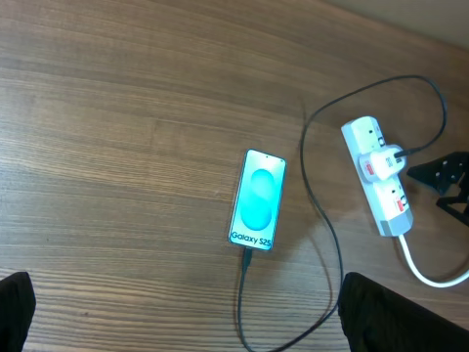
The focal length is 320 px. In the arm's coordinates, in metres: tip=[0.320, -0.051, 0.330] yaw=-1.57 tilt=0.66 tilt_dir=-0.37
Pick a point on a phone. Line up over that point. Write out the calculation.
Phone: pixel (258, 200)
Going straight down, the gripper lands at: (120, 238)
Gap right in the image ≈ 0.202 m
Gap up in the image ≈ 0.055 m
Image right, in the arm's axes = (cos(yaw), sin(yaw)) = (cos(-1.57), sin(-1.57)) = (0.001, -1.000)
Image up, in the arm's axes = (-sin(yaw), cos(yaw)) = (1.000, 0.001)
Move = gap right × image right + gap up × image up = 0.202 × (0.001, -1.000) + 0.055 × (1.000, 0.001) = (0.055, -0.202) m
Target = tip + move = (0.320, -0.051) + (0.055, -0.202) = (0.375, -0.253) m
Distance to move = √(0.055² + (-0.202)²) = 0.209 m
Already lined up (within 0.02 m)? 0.209 ≥ 0.02, so no
